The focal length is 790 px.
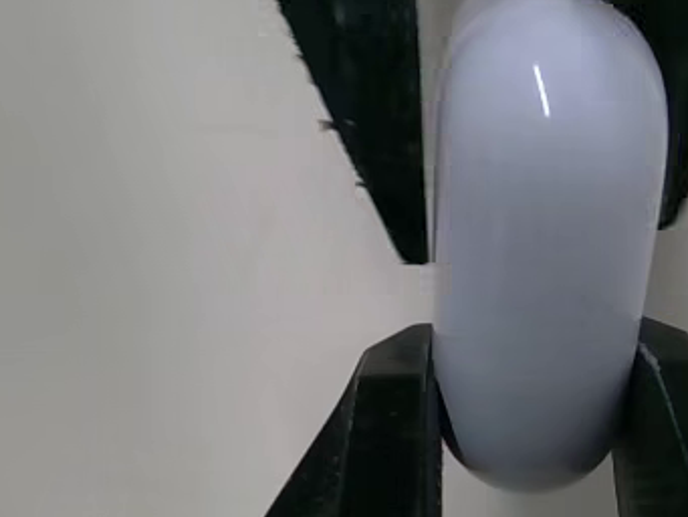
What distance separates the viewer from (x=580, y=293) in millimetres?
68

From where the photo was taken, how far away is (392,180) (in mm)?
82

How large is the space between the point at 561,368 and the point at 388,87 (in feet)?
0.10

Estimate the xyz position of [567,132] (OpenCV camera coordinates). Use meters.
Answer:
(0.019, -0.011, 0.065)

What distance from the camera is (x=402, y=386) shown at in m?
0.07

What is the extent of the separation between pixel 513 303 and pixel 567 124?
16mm

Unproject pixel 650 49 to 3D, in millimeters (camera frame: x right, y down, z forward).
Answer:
(31, -21, 77)

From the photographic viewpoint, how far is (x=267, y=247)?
174 mm

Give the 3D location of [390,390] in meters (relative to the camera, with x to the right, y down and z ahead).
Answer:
(0.004, 0.013, 0.075)

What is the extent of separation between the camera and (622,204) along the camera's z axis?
0.07 metres

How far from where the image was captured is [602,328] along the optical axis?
0.232 ft

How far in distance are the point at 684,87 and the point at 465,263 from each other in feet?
0.10

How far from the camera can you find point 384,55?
75 millimetres

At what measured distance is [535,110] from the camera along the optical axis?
6.5cm

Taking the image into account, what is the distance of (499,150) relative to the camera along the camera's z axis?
0.217 ft

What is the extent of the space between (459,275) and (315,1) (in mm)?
28
